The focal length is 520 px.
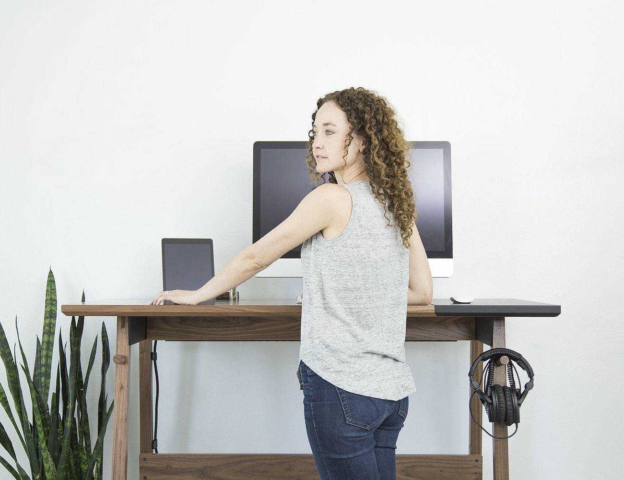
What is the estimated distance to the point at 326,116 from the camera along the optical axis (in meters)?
1.19

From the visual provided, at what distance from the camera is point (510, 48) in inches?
90.9

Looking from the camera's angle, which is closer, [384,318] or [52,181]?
[384,318]

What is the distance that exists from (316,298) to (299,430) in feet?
4.60

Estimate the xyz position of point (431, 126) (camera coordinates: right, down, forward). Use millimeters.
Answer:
(523, -497, 2281)

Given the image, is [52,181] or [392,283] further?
[52,181]

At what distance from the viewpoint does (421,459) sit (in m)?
2.03

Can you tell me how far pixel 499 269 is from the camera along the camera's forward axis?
7.42ft

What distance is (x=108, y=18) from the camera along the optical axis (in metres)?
2.32

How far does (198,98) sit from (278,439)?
154cm

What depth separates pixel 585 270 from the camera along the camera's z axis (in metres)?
2.27

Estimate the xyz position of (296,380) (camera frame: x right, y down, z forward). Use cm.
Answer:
(-7, 62, 229)

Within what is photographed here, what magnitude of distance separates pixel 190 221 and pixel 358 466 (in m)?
1.49

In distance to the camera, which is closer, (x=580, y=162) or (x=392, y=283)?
(x=392, y=283)

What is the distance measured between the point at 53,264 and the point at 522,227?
2.06 m

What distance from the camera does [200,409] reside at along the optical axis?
7.48ft

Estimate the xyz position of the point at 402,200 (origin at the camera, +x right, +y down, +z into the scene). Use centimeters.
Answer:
(19, -8, 111)

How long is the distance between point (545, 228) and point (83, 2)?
2273 mm

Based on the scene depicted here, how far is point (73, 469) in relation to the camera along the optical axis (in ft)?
6.46

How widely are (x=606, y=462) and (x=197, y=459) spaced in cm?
174

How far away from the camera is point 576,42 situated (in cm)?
230
